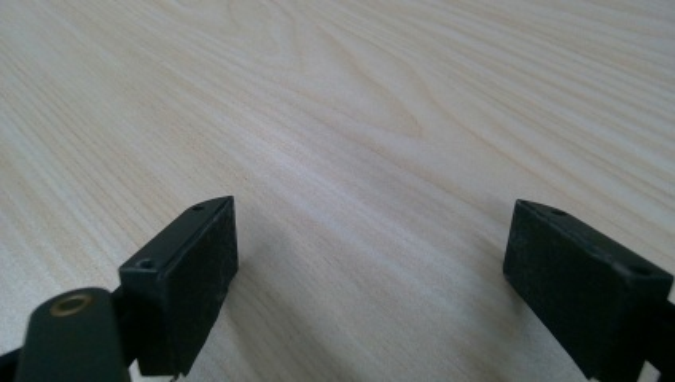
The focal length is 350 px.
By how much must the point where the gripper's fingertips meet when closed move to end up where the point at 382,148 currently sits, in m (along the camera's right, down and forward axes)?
(0.008, -0.022, 0.012)

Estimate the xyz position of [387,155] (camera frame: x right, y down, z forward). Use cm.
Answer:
(1.8, -1.3, 12.3)

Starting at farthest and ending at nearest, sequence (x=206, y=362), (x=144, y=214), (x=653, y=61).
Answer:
(x=653, y=61)
(x=144, y=214)
(x=206, y=362)

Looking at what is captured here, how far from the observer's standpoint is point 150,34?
155 millimetres

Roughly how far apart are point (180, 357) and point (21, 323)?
6.5cm

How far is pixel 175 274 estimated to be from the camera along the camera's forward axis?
0.061m

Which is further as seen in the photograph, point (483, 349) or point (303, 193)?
point (303, 193)

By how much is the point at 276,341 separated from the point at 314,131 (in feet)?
0.236

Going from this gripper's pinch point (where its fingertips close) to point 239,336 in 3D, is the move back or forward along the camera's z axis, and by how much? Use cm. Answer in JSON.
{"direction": "back", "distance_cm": 1.8}

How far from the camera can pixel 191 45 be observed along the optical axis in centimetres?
15.1

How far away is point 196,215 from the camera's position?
77 millimetres

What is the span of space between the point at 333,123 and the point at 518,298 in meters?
0.084

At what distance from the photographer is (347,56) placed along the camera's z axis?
0.147 m

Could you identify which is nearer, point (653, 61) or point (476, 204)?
point (476, 204)

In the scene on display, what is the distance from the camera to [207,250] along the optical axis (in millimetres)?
73

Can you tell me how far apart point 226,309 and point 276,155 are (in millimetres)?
54

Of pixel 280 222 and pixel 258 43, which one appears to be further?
pixel 258 43

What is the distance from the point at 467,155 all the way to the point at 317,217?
58mm

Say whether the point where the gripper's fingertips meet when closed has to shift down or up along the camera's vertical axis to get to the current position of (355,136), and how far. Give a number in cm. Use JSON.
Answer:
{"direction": "up", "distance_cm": 2.7}

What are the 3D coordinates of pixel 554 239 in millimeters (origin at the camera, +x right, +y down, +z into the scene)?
(45, 10, 72)

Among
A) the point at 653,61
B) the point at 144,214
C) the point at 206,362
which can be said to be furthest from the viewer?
the point at 653,61

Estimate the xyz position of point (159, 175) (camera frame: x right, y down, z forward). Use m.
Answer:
(-0.061, -0.005, 0.119)

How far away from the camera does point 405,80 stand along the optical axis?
14.1cm

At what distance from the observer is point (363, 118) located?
0.131 meters

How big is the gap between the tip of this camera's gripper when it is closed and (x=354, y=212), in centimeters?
0.3

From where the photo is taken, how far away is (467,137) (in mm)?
127
